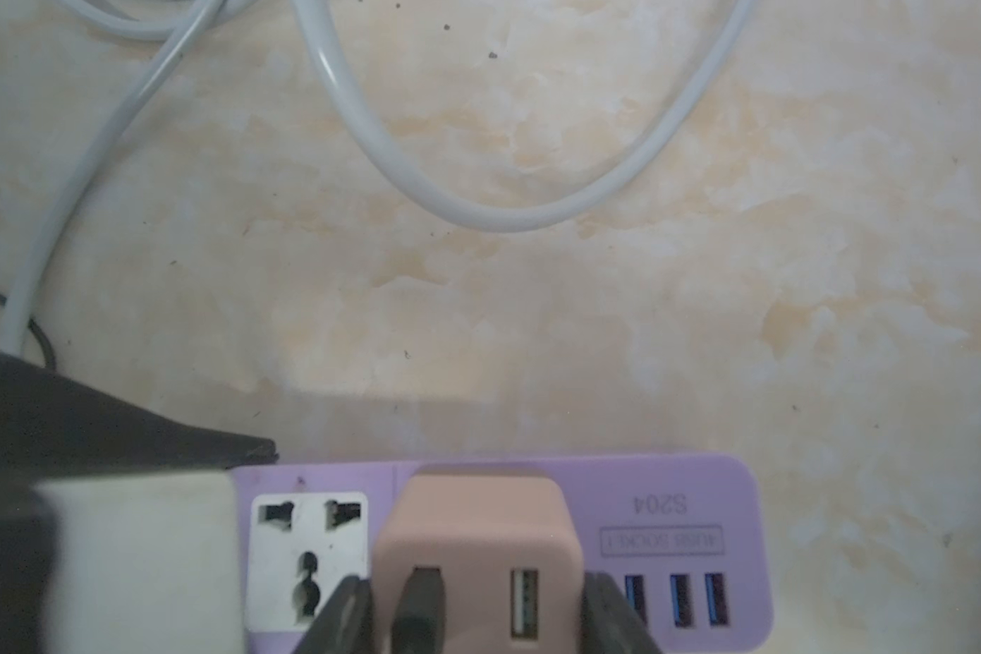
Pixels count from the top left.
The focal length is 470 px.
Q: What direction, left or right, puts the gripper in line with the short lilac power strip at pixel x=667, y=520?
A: right
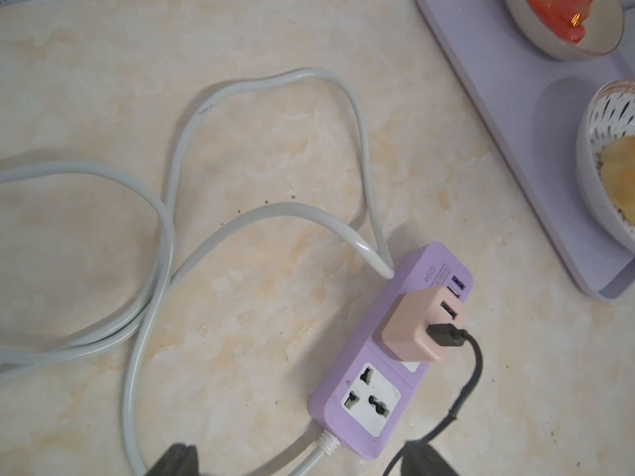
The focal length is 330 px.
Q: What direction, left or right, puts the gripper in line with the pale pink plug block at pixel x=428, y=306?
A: right
